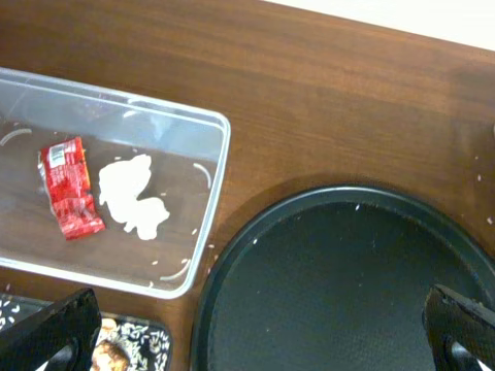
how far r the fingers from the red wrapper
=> The fingertips are 382 mm from the red wrapper.
